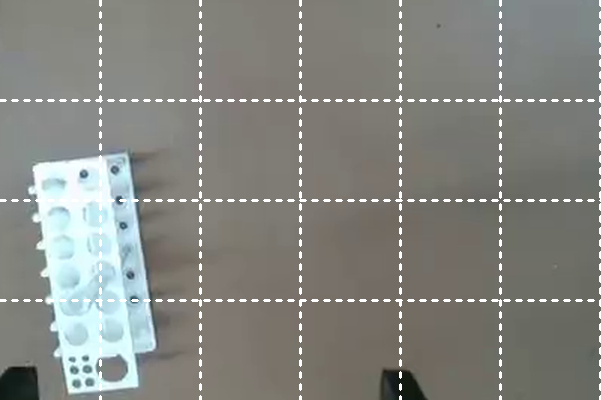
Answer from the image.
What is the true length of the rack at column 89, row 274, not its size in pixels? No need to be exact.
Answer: 0.22 m
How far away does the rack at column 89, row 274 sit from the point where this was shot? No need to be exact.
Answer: 0.55 m
